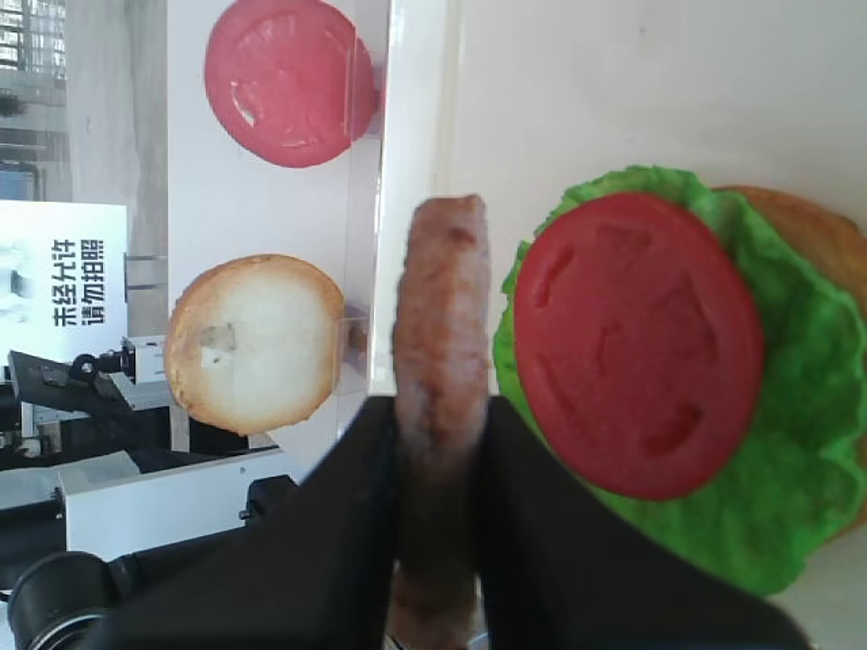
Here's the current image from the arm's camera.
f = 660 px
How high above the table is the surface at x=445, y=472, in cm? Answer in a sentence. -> The surface at x=445, y=472 is 11.3 cm above the table.
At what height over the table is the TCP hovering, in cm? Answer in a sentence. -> The fingertips are 10.4 cm off the table.
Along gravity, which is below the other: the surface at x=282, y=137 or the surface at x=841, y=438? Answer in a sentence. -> Of the surface at x=282, y=137 and the surface at x=841, y=438, the surface at x=841, y=438 is lower.
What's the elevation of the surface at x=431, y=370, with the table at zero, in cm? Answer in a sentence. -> Relative to the table, the height of the surface at x=431, y=370 is 11.5 cm.
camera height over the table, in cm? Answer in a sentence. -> The lens's height over the table is 17.2 cm.
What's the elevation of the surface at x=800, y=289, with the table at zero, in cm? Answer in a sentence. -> Relative to the table, the height of the surface at x=800, y=289 is 1.8 cm.
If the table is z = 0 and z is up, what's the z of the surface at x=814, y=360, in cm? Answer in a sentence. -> The surface at x=814, y=360 is 1.7 cm above the table.
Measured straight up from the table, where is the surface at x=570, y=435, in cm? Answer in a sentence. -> Relative to the table, the height of the surface at x=570, y=435 is 2.8 cm.
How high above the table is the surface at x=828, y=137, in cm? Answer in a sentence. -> Measured up from the table, the surface at x=828, y=137 is at 0.0 cm.
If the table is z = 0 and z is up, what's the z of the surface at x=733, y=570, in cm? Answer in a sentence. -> Relative to the table, the height of the surface at x=733, y=570 is 1.8 cm.
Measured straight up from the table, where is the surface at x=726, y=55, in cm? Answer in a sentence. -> Relative to the table, the height of the surface at x=726, y=55 is 0.0 cm.
